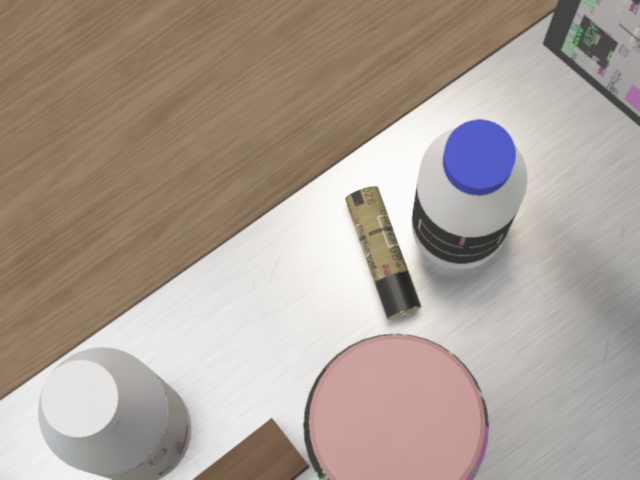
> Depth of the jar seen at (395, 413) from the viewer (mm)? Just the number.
631
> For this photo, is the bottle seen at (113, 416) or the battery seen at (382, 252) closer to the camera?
bottle
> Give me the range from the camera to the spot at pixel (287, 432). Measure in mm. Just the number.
729
